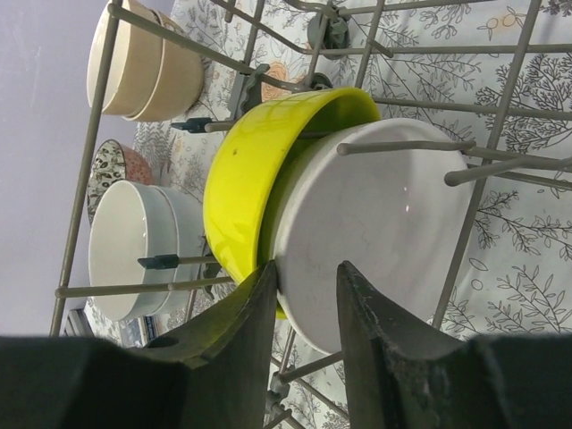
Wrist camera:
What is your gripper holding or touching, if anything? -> The gripper's fingertips are at the white plate, and the left one seems to be touching its rim.
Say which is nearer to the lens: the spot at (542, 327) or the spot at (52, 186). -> The spot at (542, 327).
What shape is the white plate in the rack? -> The white plate is round.
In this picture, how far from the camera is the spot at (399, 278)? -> 194 mm.
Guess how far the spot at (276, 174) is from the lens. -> 142 mm.
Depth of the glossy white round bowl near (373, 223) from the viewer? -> 180 mm.
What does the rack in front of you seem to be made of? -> Metal wire or rods
